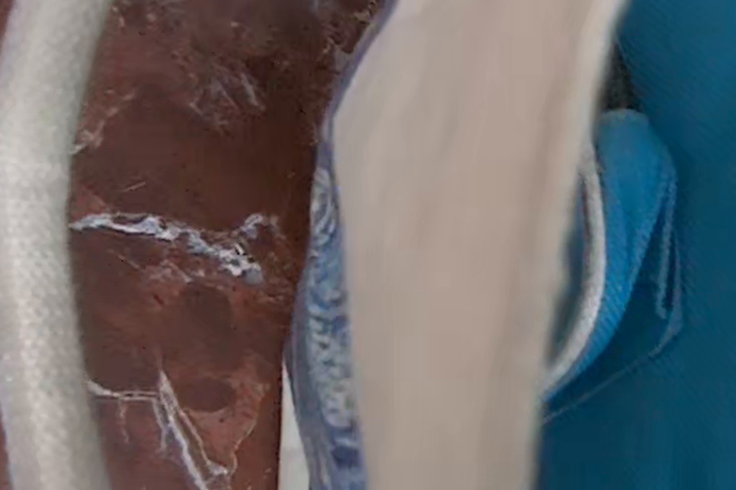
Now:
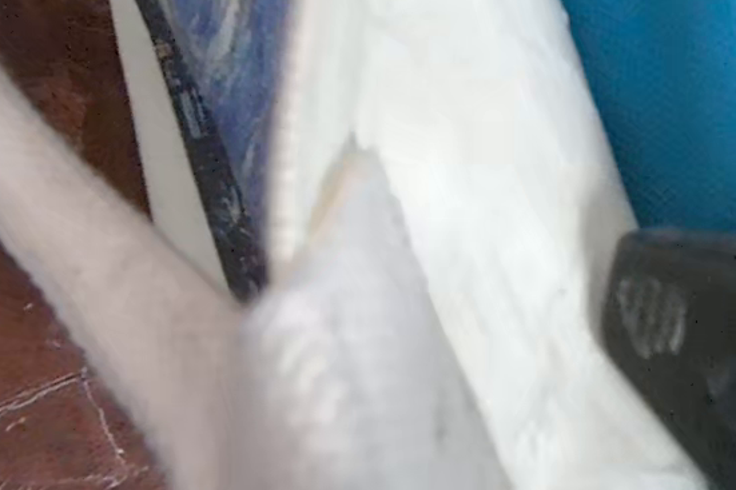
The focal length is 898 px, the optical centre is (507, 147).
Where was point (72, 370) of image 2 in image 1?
out of view
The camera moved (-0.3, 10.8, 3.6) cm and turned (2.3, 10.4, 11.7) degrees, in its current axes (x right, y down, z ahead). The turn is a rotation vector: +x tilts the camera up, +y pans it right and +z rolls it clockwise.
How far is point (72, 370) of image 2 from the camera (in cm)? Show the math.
Same point in image 1: out of view, so can't triangulate
Depth by eye ≈ 19.9 cm
